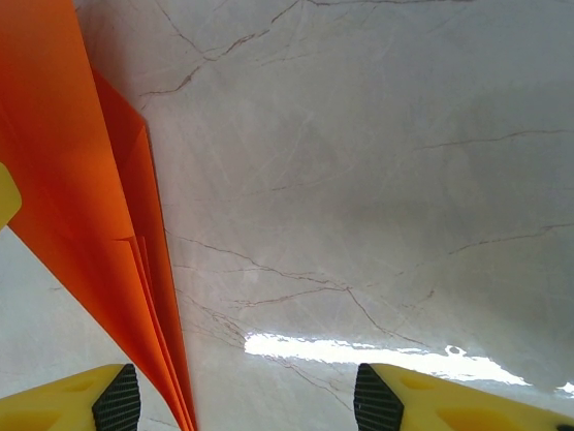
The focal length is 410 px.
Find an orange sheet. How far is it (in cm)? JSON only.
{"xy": [34, 111], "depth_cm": 15.5}
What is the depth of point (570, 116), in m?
0.090
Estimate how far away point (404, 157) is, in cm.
11.0
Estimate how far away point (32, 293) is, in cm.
22.4
